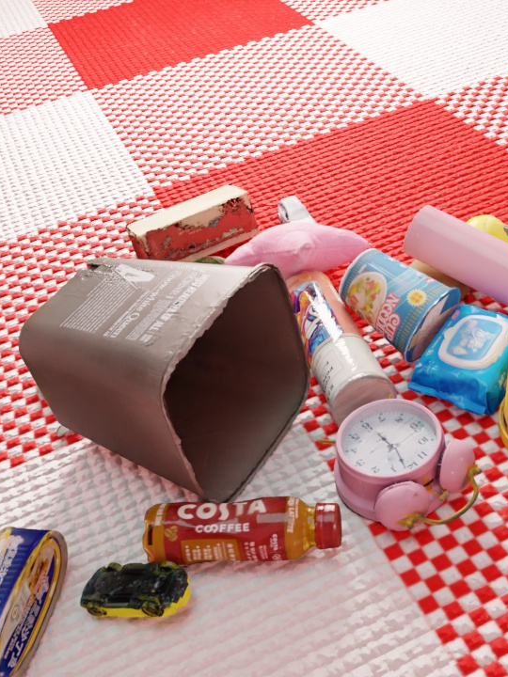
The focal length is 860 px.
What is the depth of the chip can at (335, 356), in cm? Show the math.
Opposite edges: (300, 273), (364, 405)
Real size across the view ≈ 16.2 cm
Size in the image = √((364 - 300)² + (405 - 273)²) = 147 px
Distance = focal length × real size / size in the image = 860 × 16.2 / 147 = 94.8 cm
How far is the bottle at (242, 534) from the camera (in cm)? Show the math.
Opposite edges: (143, 534), (341, 525)
Real size across the view ≈ 17.9 cm
Size in the image = √((341 - 143)² + (534 - 525)²) = 198 px
Distance = focal length × real size / size in the image = 860 × 17.9 / 198 = 77.7 cm
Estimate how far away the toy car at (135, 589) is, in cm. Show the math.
Opposite edges: (82, 593), (190, 590)
Real size across the view ≈ 9.5 cm
Size in the image = √((190 - 82)² + (593 - 590)²) = 108 px
Distance = focal length × real size / size in the image = 860 × 9.5 / 108 = 75.6 cm
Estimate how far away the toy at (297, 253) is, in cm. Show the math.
Opposite edges: (224, 263), (360, 235)
Real size across the view ≈ 17.3 cm
Size in the image = √((360 - 224)² + (263 - 235)²) = 139 px
Distance = focal length × real size / size in the image = 860 × 17.3 / 139 = 107.0 cm
